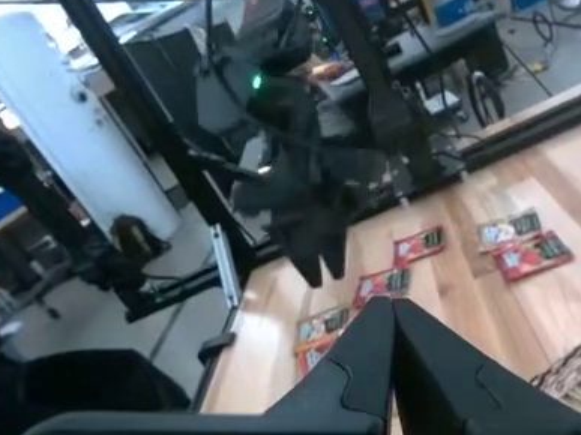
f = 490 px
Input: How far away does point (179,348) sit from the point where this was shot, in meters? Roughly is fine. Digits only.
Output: 2.83
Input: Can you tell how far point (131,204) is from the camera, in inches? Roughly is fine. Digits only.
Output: 180
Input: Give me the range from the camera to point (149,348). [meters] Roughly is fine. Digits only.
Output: 3.03
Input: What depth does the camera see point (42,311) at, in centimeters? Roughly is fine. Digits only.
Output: 480
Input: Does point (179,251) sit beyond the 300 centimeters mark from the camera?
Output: yep
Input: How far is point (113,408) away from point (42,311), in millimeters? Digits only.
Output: 3678
